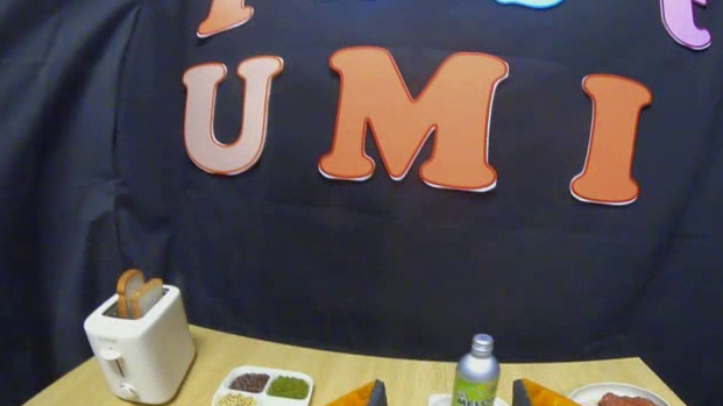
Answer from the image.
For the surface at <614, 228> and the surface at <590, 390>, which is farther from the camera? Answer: I'd go with the surface at <614, 228>.
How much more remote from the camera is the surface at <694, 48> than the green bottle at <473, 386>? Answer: Around 11.0 cm, I think.
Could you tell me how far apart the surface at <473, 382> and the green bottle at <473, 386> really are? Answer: The distance is about 0.9 cm.
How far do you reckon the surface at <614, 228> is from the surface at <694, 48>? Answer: They're about 53.2 cm apart.
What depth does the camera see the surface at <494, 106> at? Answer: Roughly 66.9 cm from the viewpoint.
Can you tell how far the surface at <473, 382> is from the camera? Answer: Looks like 42.4 cm.
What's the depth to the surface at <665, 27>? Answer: Around 54.7 cm.
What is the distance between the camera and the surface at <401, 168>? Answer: About 72.9 cm.
